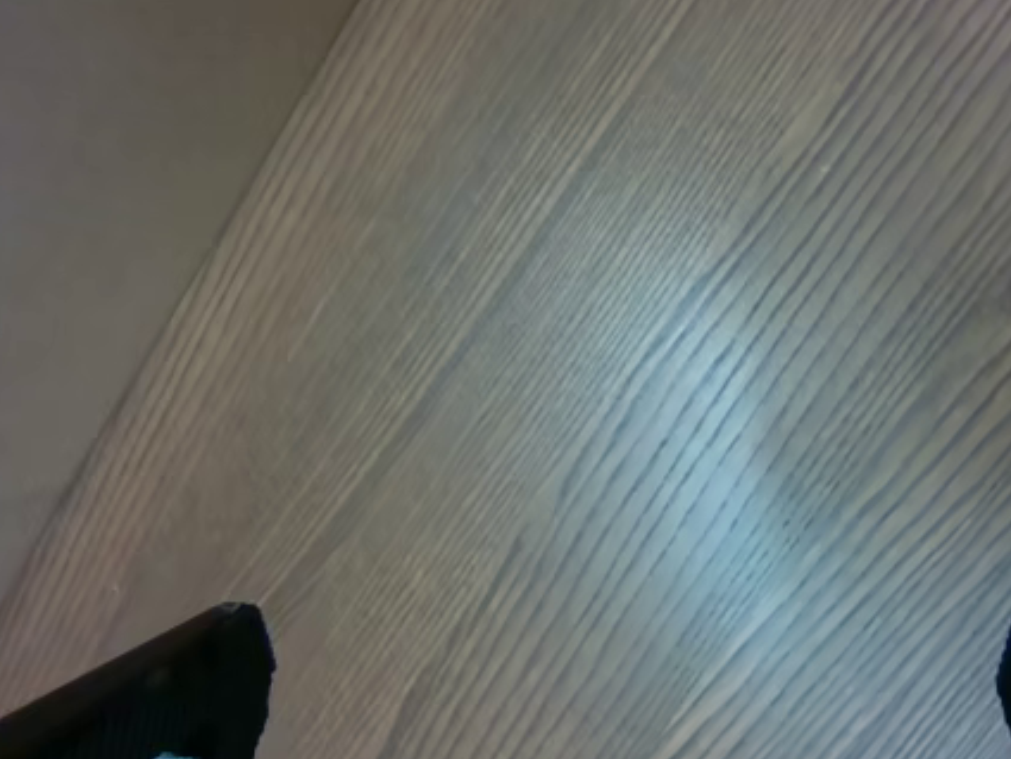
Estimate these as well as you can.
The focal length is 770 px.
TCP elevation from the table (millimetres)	288
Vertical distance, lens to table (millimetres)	380
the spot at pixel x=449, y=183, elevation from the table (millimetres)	0
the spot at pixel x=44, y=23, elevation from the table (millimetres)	138
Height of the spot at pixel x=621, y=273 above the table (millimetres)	0
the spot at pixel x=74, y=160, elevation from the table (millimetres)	100
